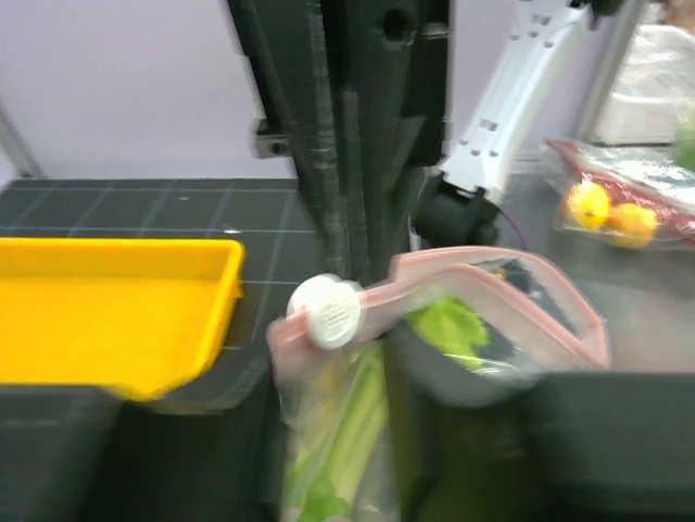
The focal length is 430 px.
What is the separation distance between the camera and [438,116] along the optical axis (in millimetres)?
151

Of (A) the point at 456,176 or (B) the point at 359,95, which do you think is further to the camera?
(A) the point at 456,176

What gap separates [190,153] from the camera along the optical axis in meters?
0.777

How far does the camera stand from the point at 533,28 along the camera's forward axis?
0.393 metres

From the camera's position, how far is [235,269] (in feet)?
1.640

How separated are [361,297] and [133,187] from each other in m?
0.745

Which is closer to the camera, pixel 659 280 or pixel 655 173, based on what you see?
pixel 659 280

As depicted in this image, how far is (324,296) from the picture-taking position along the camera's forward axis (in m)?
0.099

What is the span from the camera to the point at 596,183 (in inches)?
22.09

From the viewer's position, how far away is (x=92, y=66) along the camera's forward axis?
26.66 inches

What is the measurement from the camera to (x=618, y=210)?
535 millimetres

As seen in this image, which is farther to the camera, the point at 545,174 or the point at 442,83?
the point at 545,174

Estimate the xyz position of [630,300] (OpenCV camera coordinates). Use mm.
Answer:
(345, 46, 517)

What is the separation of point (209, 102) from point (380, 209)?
27.16 inches

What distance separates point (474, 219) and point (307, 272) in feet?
0.789

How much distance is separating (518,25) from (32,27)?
699 millimetres

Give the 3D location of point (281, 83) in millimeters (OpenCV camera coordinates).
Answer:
(-18, -48, 113)
